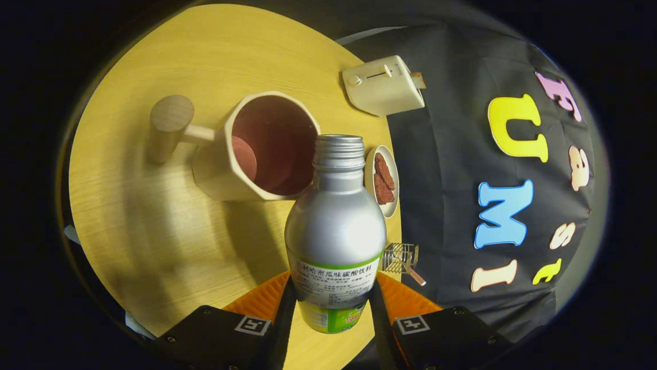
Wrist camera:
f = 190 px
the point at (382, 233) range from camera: 97 millimeters.
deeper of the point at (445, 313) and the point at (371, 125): The point at (371, 125).
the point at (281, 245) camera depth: 236 millimeters.
